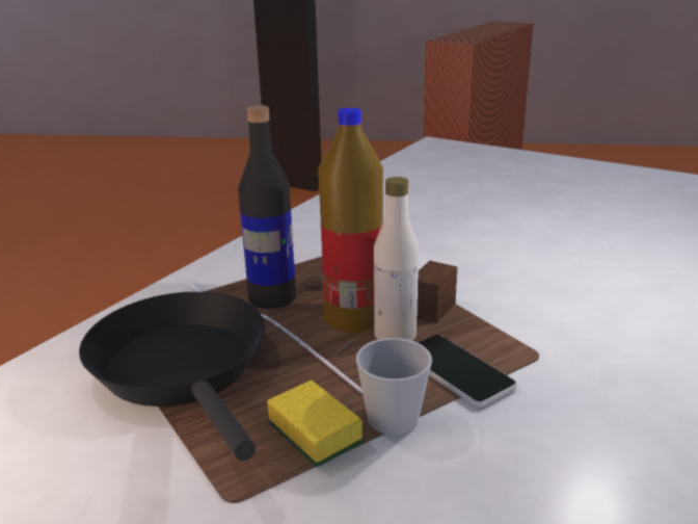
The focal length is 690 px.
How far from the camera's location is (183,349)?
956 mm

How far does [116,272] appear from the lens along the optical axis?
2.683 m

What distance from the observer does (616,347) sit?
950 mm

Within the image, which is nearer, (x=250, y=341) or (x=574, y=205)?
(x=250, y=341)

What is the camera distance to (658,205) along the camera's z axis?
1427mm

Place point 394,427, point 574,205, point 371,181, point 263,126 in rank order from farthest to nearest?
point 574,205, point 263,126, point 371,181, point 394,427

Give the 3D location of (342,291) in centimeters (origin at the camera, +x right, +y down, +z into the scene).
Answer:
(-0.9, 4.2, 97.0)

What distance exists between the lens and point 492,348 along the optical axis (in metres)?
0.949

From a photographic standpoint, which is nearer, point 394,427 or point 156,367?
point 394,427

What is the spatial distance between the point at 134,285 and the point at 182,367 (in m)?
1.767

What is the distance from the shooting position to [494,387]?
85.6 cm

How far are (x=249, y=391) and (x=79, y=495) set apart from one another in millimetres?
232

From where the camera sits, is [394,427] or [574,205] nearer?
[394,427]

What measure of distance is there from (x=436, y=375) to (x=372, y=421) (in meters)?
0.126

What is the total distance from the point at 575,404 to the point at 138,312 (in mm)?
609

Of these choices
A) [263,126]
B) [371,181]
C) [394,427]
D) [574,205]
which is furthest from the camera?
[574,205]

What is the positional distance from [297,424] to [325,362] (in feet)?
0.558

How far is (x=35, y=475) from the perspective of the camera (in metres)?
0.749

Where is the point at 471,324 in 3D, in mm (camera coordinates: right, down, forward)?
(179, 92, 1008)

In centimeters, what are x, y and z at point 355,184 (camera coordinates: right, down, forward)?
(0.9, -10.1, 89.9)

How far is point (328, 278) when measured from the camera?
976 mm

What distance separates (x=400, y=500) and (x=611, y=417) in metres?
0.288

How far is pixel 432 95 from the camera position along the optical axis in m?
2.020
